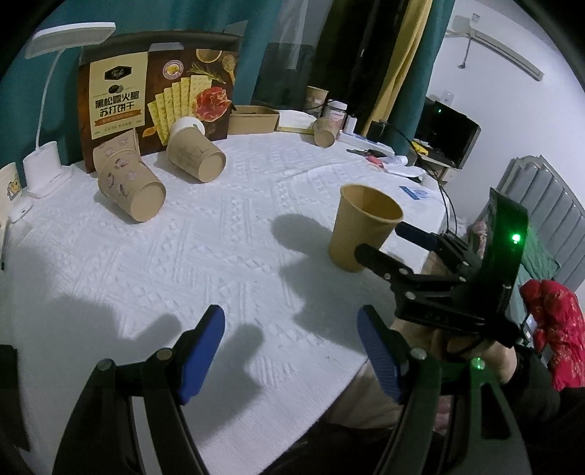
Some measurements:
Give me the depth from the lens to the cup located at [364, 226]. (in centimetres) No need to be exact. 20
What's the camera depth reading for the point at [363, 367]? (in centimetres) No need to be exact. 18
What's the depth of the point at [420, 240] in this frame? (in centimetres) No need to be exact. 23
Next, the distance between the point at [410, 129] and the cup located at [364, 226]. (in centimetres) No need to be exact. 109
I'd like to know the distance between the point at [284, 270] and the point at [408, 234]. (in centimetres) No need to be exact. 15
